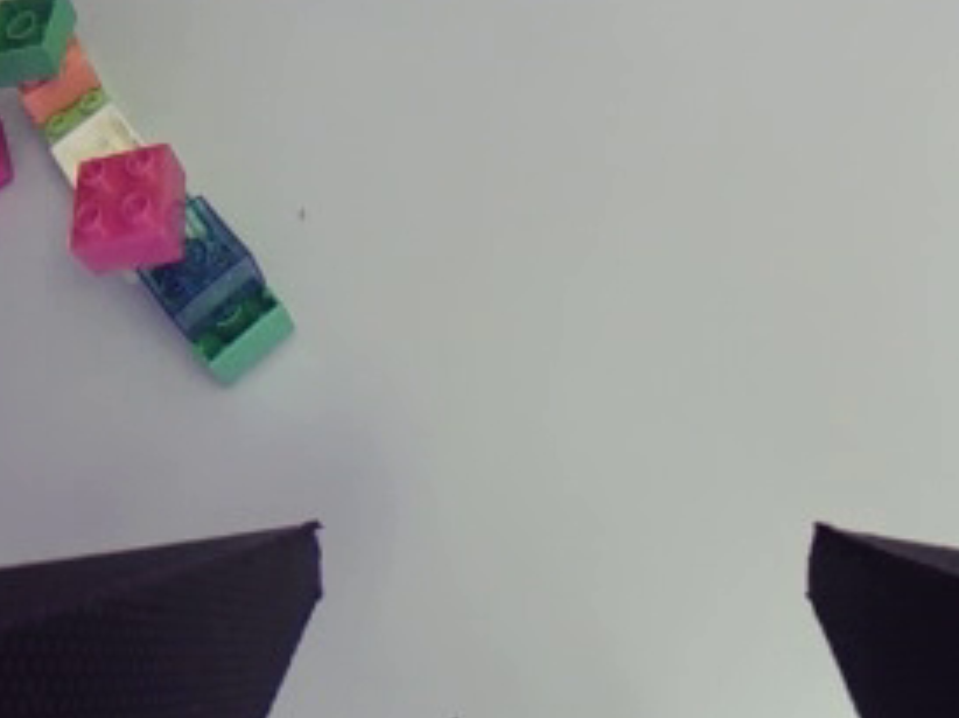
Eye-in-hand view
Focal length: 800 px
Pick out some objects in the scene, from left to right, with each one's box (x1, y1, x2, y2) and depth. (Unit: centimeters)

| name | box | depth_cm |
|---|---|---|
| orange toy block | [18, 35, 102, 126] | 26.0 |
| pink toy block | [70, 144, 186, 273] | 19.8 |
| green toy block | [192, 287, 294, 385] | 23.4 |

